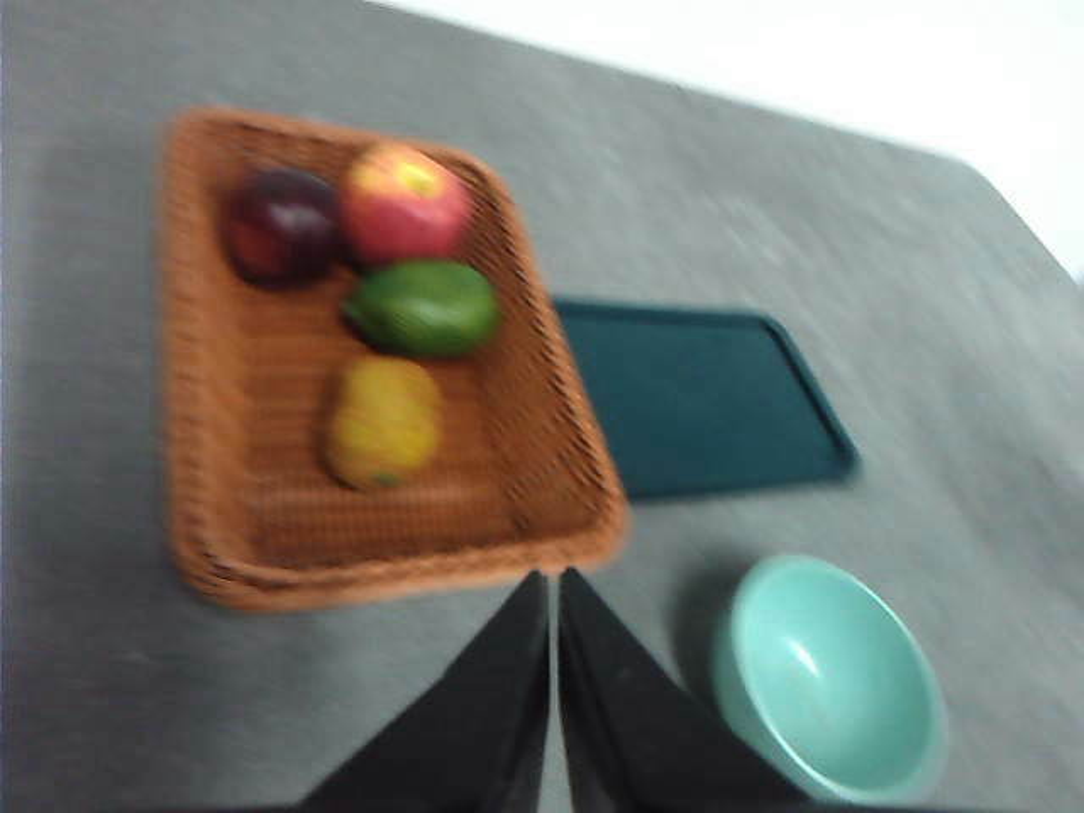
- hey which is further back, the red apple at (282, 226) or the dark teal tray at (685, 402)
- the dark teal tray
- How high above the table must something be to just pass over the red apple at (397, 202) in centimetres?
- 8.2 cm
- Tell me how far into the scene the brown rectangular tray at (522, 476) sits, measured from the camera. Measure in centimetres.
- 41.0 cm
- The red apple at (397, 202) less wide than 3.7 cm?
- no
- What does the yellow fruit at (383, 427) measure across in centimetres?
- 4.9 cm
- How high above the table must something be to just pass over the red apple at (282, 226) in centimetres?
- 7.3 cm
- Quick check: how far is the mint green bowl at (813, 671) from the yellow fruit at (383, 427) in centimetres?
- 27.7 cm
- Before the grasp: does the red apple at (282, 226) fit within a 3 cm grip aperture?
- no
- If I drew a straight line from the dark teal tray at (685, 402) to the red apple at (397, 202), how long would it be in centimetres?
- 23.6 cm
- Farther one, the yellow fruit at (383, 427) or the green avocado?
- the green avocado
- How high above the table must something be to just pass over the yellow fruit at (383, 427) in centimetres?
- 6.0 cm
